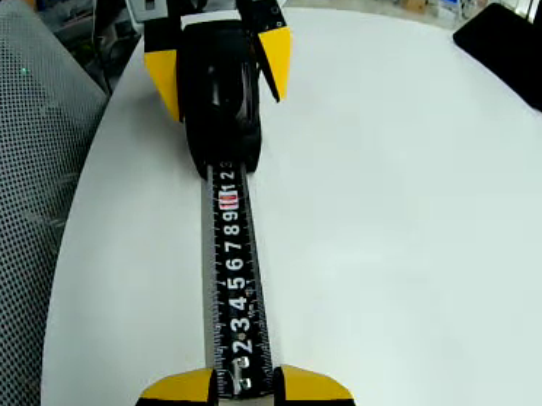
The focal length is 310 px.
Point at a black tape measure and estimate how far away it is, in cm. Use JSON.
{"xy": [238, 313], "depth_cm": 13.1}
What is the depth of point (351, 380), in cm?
11.9
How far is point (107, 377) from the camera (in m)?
0.119
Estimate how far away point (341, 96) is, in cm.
25.5
